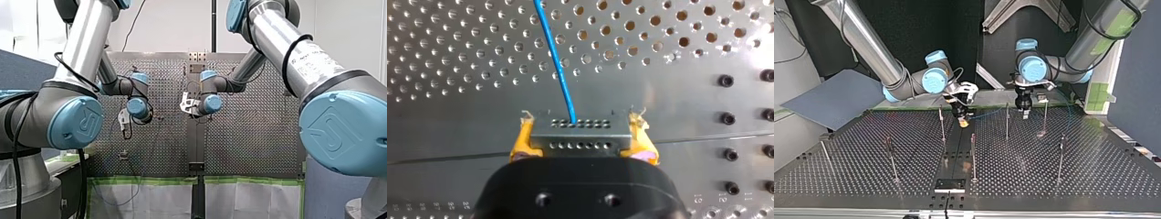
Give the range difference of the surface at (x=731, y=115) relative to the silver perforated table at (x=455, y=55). -0.049 m
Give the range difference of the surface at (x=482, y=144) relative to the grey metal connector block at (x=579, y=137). 0.167 m
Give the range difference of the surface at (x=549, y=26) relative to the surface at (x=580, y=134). 0.123 m
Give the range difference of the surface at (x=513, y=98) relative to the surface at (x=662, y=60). 0.039 m
